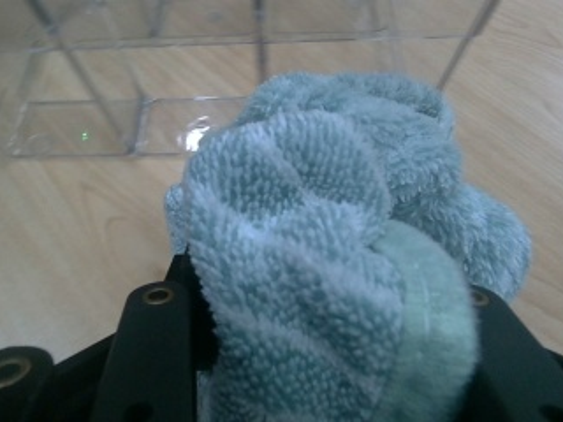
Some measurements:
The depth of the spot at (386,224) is 8 cm.
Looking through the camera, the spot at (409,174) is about 10 cm away.
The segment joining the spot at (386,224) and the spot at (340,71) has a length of 19 cm.
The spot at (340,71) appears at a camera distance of 25 cm.
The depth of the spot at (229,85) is 25 cm.
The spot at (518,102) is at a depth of 24 cm.
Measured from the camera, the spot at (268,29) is 27 cm away.
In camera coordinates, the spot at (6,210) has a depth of 21 cm.
